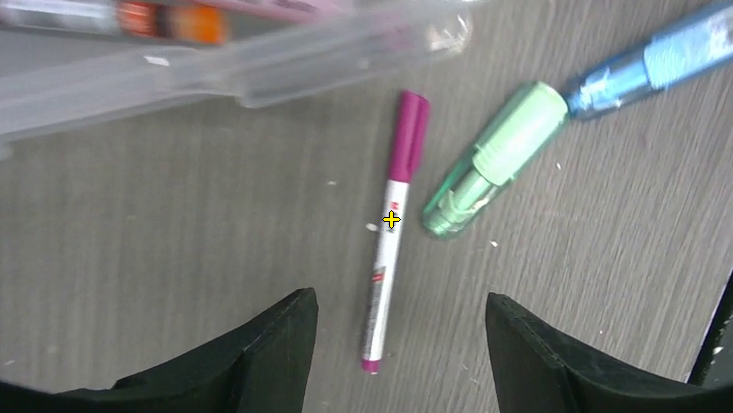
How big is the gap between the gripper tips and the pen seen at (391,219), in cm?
7.2 cm.
